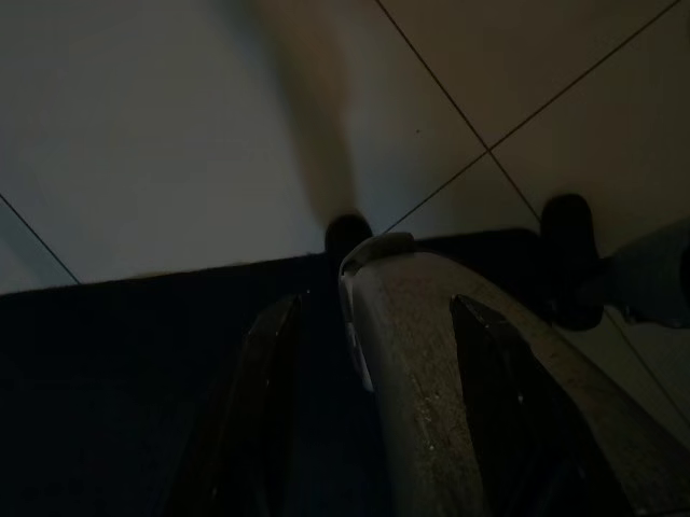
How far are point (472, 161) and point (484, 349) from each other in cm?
52.7

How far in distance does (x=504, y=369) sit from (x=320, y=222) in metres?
0.513

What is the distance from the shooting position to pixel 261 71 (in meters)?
0.545

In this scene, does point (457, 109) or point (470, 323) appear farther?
point (457, 109)

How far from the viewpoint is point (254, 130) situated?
562mm

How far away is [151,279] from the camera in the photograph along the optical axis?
1.892 feet

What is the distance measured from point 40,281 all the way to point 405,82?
1.868 feet

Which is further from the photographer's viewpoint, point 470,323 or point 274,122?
point 274,122

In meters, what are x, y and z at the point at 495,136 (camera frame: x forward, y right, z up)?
(0.567, 0.197, 0.162)

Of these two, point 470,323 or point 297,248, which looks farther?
point 297,248

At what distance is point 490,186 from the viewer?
0.583 meters

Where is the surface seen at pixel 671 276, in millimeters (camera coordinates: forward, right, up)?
(352, 268, -14)

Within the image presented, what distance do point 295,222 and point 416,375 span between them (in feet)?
1.563

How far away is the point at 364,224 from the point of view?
0.579 m

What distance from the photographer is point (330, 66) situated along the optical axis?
21.39 inches

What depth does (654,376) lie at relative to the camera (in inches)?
24.11

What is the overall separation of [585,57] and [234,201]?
1.623 ft

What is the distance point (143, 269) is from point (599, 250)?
24.98 inches

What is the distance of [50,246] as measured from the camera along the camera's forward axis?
1.926 ft

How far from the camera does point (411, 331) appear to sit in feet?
0.469

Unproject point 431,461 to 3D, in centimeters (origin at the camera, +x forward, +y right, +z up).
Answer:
(10.0, 2.0, -4.7)
